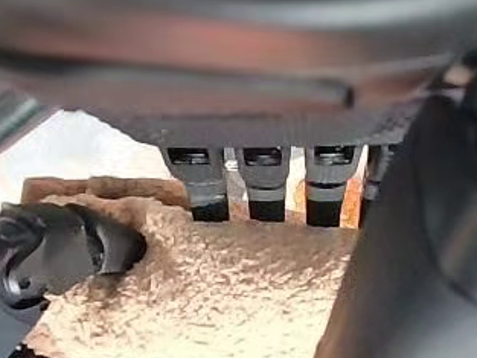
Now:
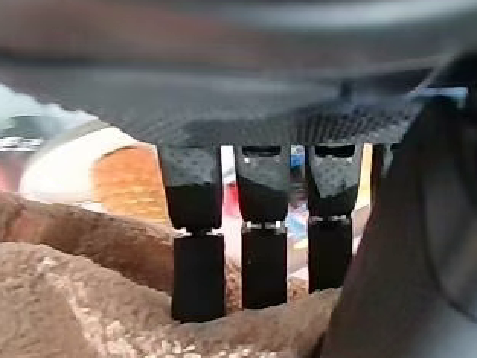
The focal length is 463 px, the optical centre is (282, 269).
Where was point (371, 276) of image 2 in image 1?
on the gripper
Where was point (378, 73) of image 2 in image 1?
on the gripper
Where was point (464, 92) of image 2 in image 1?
on the gripper
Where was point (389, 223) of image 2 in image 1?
on the gripper
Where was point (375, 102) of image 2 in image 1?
on the gripper
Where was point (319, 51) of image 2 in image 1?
on the gripper
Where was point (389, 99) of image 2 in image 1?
on the gripper
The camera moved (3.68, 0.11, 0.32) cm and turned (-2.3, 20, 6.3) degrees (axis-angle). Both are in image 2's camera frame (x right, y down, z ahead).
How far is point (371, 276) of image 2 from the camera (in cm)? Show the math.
Same point in image 1: it moves with the camera, so can't triangulate
Depth ≈ 7.4 cm
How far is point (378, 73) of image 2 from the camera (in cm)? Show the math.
Same point in image 1: it moves with the camera, so can't triangulate
Depth ≈ 6.2 cm
